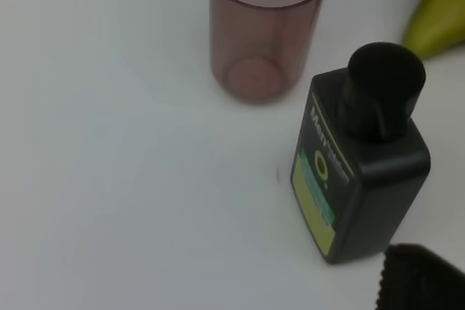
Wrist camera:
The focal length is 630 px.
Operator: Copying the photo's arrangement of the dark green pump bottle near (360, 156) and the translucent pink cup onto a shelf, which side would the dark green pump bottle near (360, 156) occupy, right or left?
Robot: right
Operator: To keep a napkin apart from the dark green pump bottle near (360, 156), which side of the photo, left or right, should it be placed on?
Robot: left
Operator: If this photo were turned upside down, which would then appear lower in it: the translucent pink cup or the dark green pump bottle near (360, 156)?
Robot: the translucent pink cup
